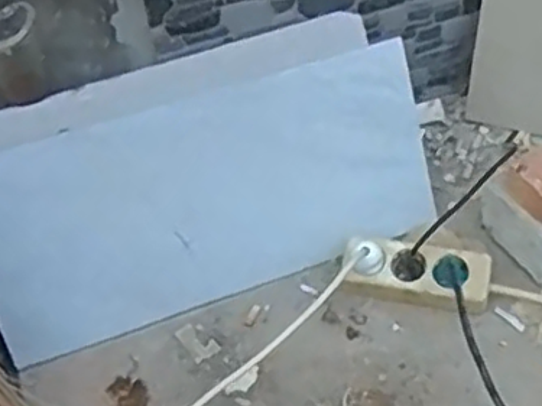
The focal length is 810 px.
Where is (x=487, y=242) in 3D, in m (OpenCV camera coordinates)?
(0.248, 0.045, 0.916)

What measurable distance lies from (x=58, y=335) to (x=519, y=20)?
2.134 ft

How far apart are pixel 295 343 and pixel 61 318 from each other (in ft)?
0.81

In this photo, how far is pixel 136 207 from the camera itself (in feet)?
2.78

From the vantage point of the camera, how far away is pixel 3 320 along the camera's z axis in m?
0.84

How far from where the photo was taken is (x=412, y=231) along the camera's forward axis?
929 mm

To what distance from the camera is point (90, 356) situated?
2.858ft

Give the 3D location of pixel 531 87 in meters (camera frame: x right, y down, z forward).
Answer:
(0.328, -0.146, 1.009)

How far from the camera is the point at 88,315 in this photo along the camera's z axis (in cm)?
86.7

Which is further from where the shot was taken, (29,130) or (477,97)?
(477,97)

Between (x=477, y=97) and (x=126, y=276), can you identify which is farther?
(x=477, y=97)

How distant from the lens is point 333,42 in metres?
0.88

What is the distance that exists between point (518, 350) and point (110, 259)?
43.6 centimetres

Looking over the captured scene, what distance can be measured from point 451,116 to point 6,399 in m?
0.66

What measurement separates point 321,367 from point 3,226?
350 millimetres

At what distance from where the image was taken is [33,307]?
0.85m

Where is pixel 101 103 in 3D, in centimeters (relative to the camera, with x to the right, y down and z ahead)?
(-17.1, -10.1, 83.2)

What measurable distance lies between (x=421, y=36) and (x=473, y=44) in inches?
3.08

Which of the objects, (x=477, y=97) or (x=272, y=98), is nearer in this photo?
(x=272, y=98)

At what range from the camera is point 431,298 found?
850 mm

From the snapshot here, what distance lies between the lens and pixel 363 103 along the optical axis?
884 mm
